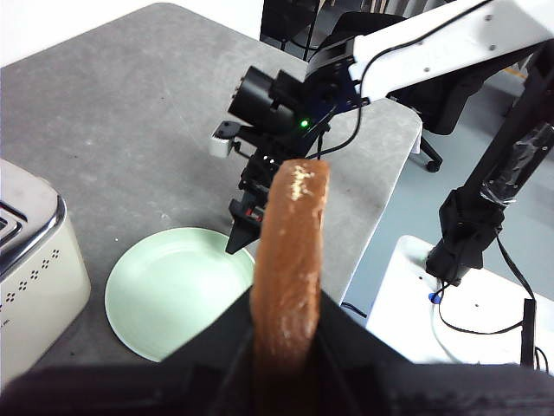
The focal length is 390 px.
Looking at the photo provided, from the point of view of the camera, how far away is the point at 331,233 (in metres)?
0.656

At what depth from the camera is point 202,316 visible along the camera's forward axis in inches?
20.16

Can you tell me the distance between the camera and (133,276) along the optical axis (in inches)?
20.71

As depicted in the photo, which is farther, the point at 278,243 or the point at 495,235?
the point at 495,235

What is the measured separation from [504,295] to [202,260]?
478mm

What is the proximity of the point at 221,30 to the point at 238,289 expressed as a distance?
75.8cm

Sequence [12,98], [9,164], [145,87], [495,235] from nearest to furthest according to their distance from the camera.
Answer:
[9,164]
[495,235]
[12,98]
[145,87]

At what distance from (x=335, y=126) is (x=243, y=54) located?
317 millimetres

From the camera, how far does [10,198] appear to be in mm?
371

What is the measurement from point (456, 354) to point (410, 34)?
0.425 meters

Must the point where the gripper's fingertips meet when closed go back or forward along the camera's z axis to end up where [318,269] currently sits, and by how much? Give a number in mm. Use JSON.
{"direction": "back", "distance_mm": 38}

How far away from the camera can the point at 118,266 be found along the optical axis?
1.703 ft

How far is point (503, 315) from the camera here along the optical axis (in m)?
0.607

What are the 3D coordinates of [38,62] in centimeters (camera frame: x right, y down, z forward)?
(-49.4, -29.4, 79.5)

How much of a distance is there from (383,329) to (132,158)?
493 mm

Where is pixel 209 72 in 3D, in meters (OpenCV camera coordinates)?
(-0.168, -0.309, 0.893)

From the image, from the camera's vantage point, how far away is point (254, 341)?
0.094 metres

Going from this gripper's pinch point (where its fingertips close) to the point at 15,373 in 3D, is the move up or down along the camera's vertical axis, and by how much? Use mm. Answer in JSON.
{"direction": "down", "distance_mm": 143}

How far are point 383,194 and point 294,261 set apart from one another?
675 mm

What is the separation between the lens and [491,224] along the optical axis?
0.512 metres

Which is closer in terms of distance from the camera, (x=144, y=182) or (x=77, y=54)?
(x=144, y=182)

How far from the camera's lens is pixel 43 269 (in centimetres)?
37.2

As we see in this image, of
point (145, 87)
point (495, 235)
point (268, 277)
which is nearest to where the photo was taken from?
point (268, 277)

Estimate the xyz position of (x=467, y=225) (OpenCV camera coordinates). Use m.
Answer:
(0.244, 0.023, 0.524)

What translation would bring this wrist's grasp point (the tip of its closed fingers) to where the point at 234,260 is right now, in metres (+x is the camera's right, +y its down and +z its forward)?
(-0.071, 0.048, 0.435)

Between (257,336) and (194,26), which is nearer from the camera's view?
(257,336)

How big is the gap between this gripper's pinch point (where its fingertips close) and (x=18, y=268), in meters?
0.311
